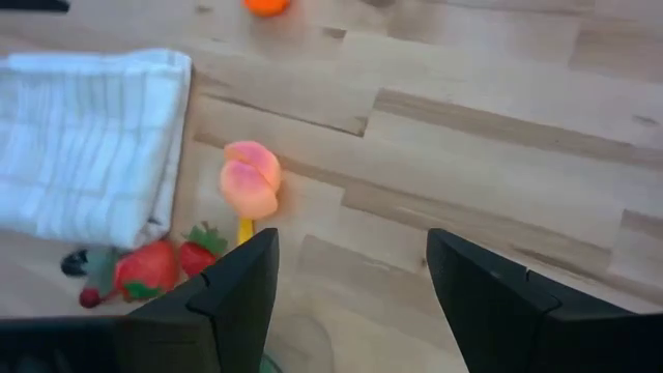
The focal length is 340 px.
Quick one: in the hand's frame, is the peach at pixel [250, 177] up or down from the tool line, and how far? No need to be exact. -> Down by 3 cm
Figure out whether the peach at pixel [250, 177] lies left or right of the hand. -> Left
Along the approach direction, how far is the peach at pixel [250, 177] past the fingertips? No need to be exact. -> About 14 cm
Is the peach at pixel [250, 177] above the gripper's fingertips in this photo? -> Yes
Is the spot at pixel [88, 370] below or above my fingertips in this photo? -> Below
